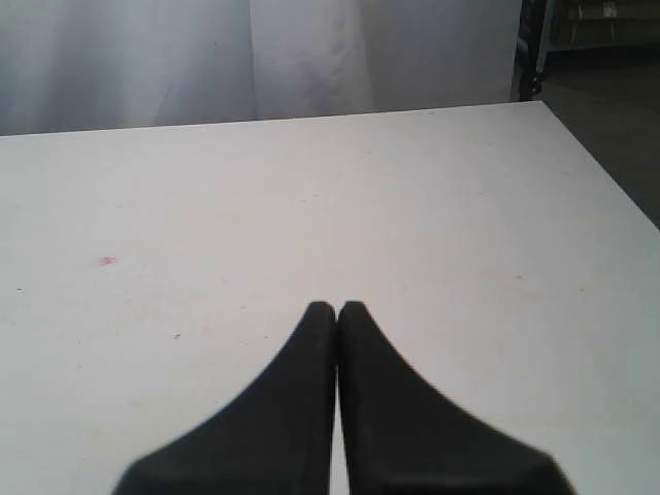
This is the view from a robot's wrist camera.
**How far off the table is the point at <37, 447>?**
0.000 m.

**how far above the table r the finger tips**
0.171 m.

